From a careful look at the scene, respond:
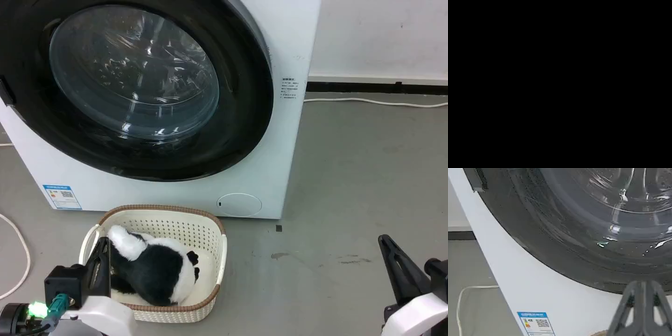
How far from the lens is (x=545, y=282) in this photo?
59.4cm

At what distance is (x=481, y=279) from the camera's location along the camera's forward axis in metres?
1.10

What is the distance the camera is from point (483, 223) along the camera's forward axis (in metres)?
0.55

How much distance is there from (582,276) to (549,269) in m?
0.09

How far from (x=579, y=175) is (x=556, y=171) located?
0.125 feet

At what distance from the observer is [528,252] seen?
52.0cm

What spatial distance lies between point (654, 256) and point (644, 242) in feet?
0.11

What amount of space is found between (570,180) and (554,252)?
12.1 cm

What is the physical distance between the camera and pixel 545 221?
48.0 cm

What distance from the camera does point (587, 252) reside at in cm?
48.0

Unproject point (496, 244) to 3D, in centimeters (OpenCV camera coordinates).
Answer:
(-11.1, -1.2, 57.4)

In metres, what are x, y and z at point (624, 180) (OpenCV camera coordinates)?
(0.106, -0.122, 0.474)

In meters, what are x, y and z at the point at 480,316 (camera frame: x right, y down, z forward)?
(-0.229, 0.195, 0.925)

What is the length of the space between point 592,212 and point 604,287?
134 mm

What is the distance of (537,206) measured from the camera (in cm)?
47.6

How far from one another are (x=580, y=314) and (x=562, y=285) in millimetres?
85

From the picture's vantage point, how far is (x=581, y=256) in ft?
1.59

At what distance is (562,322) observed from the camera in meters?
0.65
